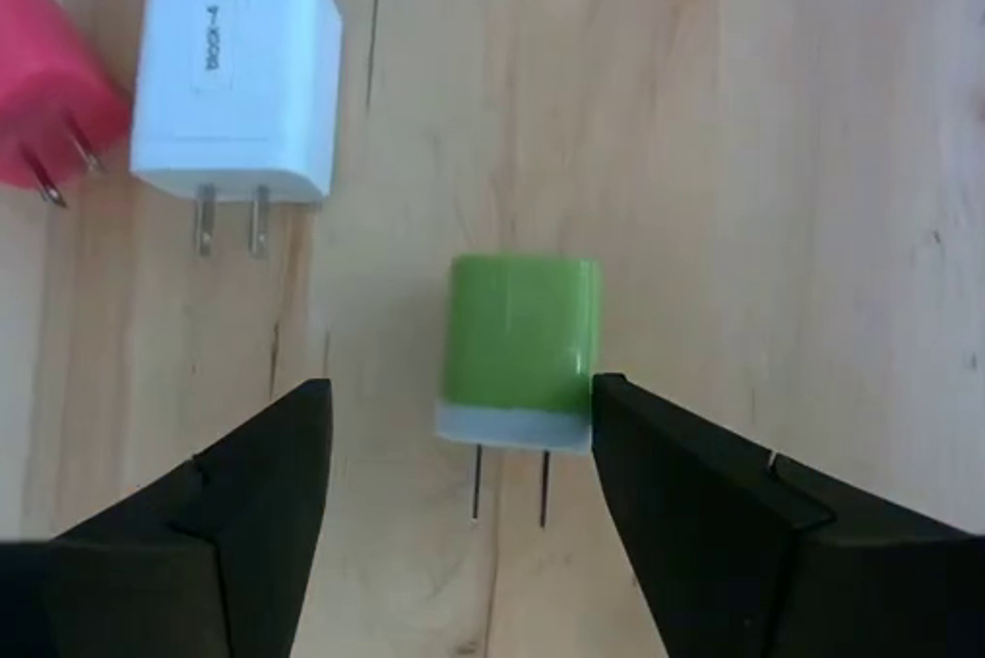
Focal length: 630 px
- up or down in the picture so the gripper points at the green plug-in cube seen at 524,299
- up
- Is the green plug-in cube seen at 524,299 beyond where the jaws end up after a 3 cm advance along their pointing direction? Write 1 for yes and 0 for no.
- 0
- Lateral offset direction of the green plug-in cube seen at 524,299 relative to the TCP: left or right?
- right
